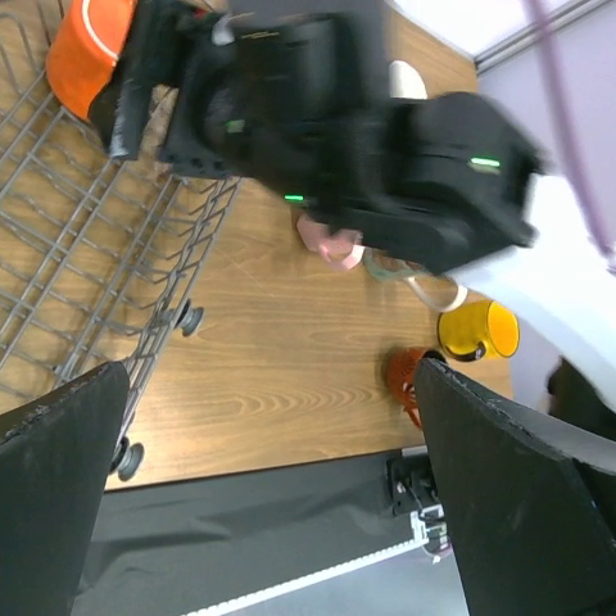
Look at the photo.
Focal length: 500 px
The yellow cup at pixel (480, 330) is approximately 8cm in width.
In the real world, the longest dimension of the yellow cup at pixel (480, 330) is about 12cm.
Between the yellow cup at pixel (480, 330) and the orange mug at pixel (84, 54), the one more in the foreground is the orange mug.
